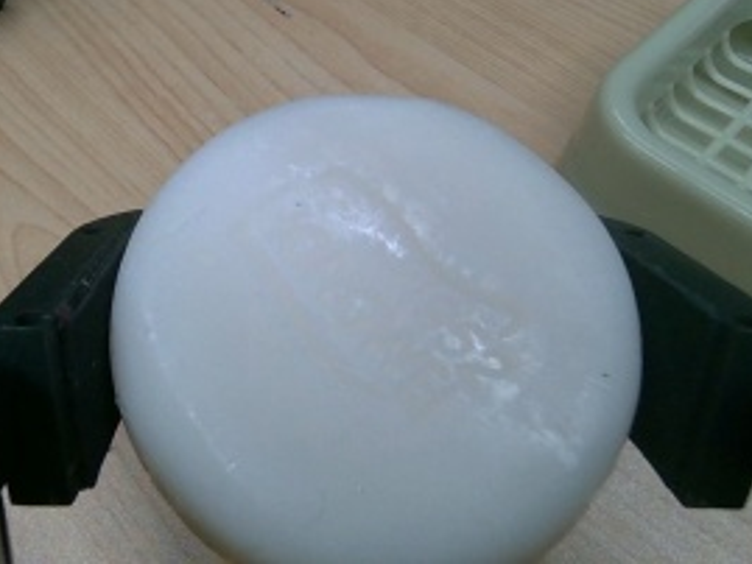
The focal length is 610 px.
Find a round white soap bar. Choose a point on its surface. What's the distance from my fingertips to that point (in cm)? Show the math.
Where the fingertips would meet: at (351, 264), depth ≈ 11.2 cm
Round white soap bar: at (376, 319), depth ≈ 6.8 cm
Ahead = object depth - fingertip depth = 6.8 - 11.2 = -4.4 cm
Right of the fingertips ≈ -0.1 cm
Down from the fingertips ≈ 0.4 cm
Distance = sqrt(ahead^2 + right^2 + down^2) = sqrt((-4.4)^2 + (-0.1)^2 + 0.4^2) = 4.4 cm
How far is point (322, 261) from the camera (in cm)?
7.1
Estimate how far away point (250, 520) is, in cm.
6.1
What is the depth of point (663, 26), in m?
0.141
